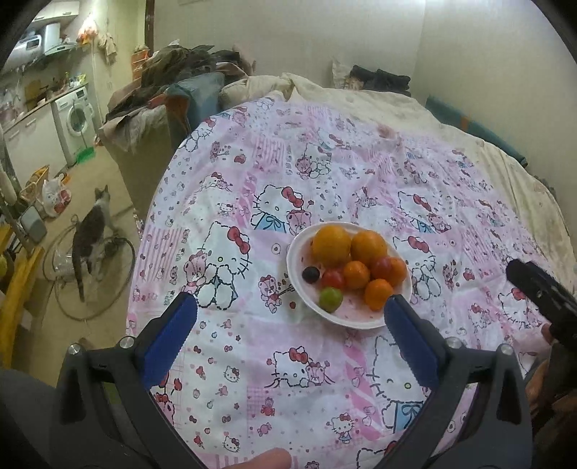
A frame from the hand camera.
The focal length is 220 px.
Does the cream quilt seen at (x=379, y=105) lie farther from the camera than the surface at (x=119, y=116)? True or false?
true
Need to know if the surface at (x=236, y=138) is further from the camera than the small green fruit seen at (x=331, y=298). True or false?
true
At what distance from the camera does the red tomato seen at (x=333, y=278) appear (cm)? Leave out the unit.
29.5
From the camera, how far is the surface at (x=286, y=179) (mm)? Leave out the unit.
474
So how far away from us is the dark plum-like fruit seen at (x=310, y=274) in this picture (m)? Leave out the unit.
0.306
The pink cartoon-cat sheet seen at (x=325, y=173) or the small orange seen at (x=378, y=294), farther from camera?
pink cartoon-cat sheet
